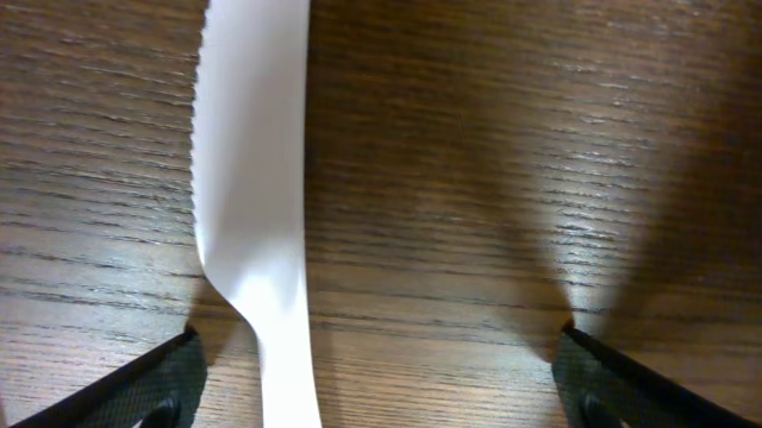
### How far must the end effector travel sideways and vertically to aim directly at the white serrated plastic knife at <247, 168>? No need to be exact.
3 centimeters to the left, 5 centimeters up

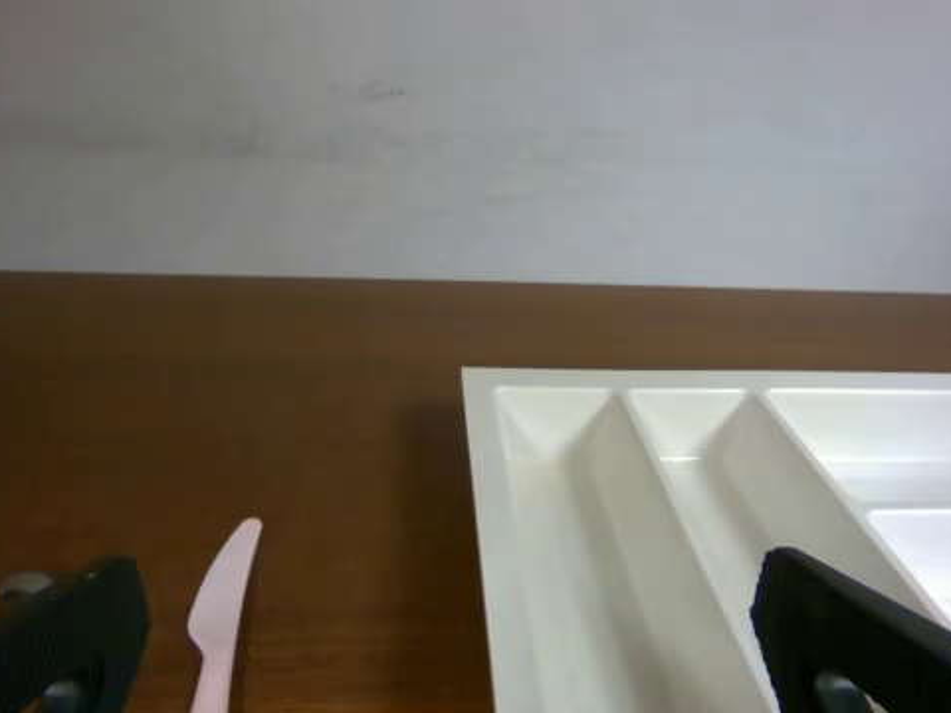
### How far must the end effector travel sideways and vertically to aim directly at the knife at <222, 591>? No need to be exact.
11 centimeters to the left, 15 centimeters down

